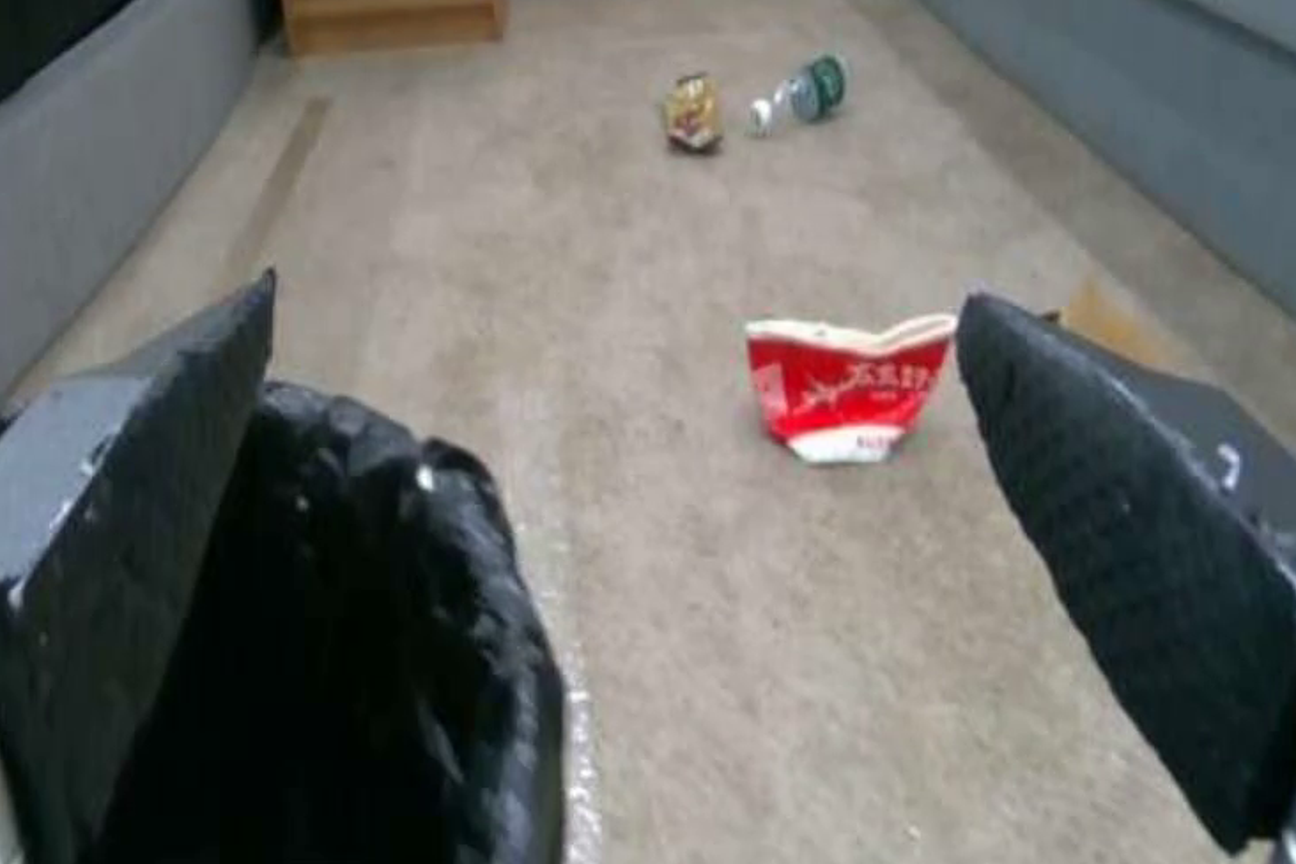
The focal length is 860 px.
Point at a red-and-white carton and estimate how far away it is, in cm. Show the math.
Pixel: (843, 385)
Opposite edges: (754, 393), (935, 387)
Size in the image = √((935 - 754)² + (393 - 387)²) = 181 px
Actual size ≈ 14.7 cm
Depth = focal length × actual size / size in the image = 860 × 14.7 / 181 = 69.8 cm
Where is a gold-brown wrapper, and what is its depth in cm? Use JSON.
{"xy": [689, 112], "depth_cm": 125.1}
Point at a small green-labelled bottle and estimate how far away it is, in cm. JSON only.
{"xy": [804, 96], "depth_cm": 121.7}
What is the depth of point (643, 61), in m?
1.49
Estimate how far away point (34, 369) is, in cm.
85.6
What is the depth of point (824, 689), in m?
0.55
